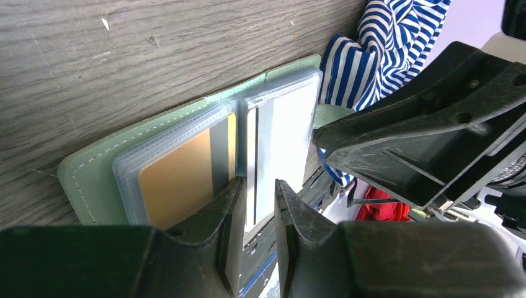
Q1. Drag the tan-gold card at (177, 186) horizontally toward the nearest side edge of the frame. Which of its sides is at the back, right or left?
A1. right

Q2. Which is nearer to bumping into the top border of the picture: the greyish-white card at (288, 136) or the tan-gold card at (177, 186)?
A2. the greyish-white card

Q3. If a radar at the camera scanned the scene, which of the tan-gold card at (177, 186) or the greyish-white card at (288, 136) would give the longer echo delay?
A3. the greyish-white card

Q4. For a vector drawn from the greyish-white card at (288, 136) to the tan-gold card at (177, 186) in image coordinates, does its horizontal component point left or right?
A4. left

